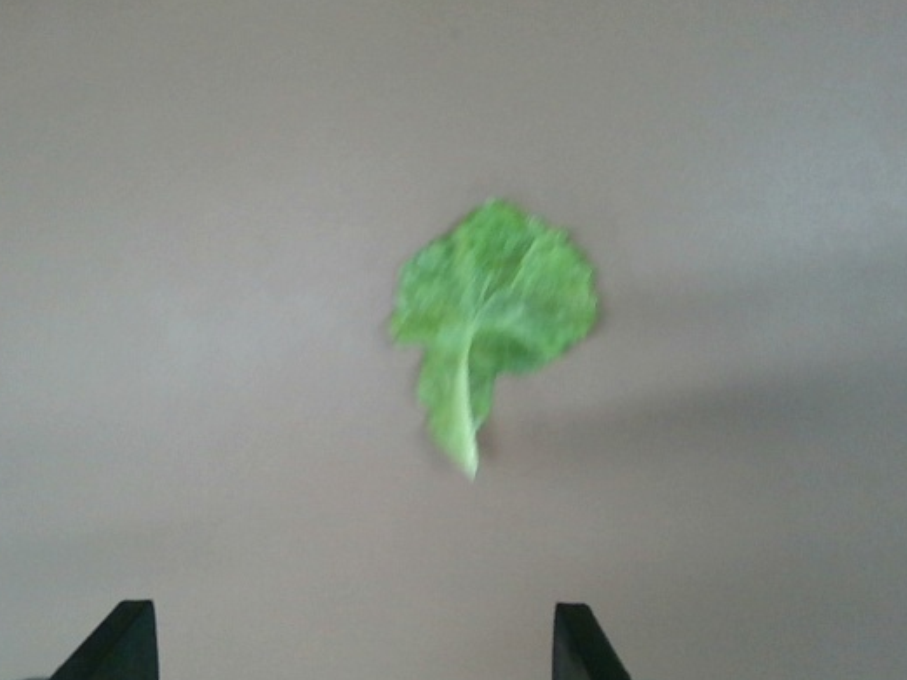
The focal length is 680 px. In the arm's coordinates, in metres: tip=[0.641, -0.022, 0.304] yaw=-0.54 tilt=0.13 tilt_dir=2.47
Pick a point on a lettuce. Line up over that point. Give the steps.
Lettuce: at (497, 300)
Where the gripper would land: (437, 445)
Gap right in the image ≈ 0.041 m
Gap up in the image ≈ 0.096 m
Image right, in the arm's axes = (cos(yaw), sin(yaw)) = (cos(-0.54), sin(-0.54)) = (0.858, -0.514)
Image up, in the arm's axes = (-sin(yaw), cos(yaw)) = (0.514, 0.858)
Move = gap right × image right + gap up × image up = 0.041 × (0.858, -0.514) + 0.096 × (0.514, 0.858) = (0.085, 0.061) m
Goal = tip + move = (0.641, -0.022) + (0.085, 0.061) = (0.726, 0.039) m
Distance to move = √(0.085² + 0.061²) = 0.105 m
Lined up before the move (within 0.02 m)? 0.105 ≥ 0.02, so no
